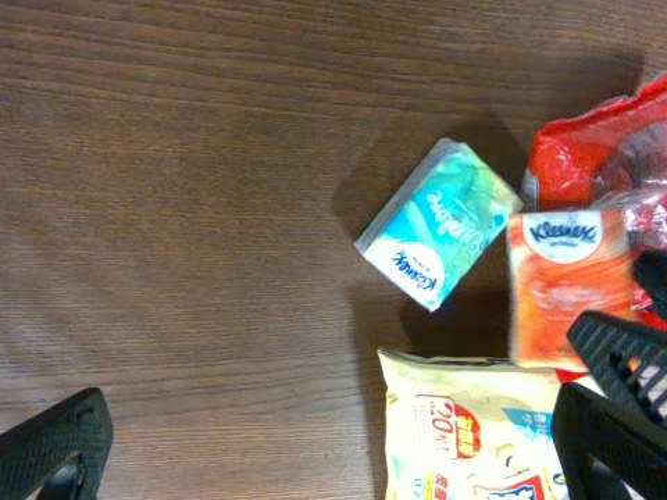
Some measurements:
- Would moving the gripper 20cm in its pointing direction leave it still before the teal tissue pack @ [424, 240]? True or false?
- False.
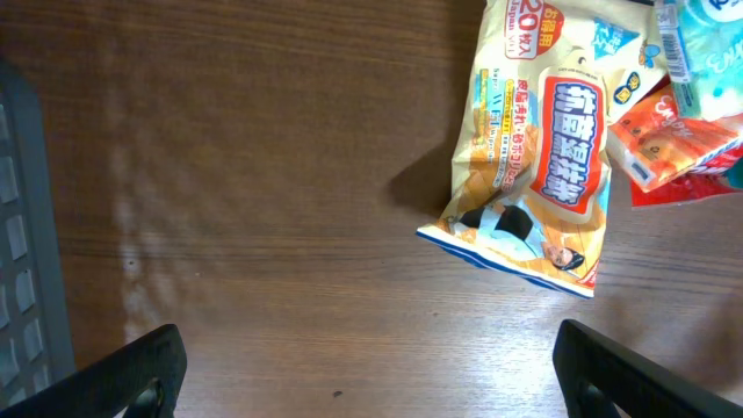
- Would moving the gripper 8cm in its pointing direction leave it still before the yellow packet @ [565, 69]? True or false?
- True.
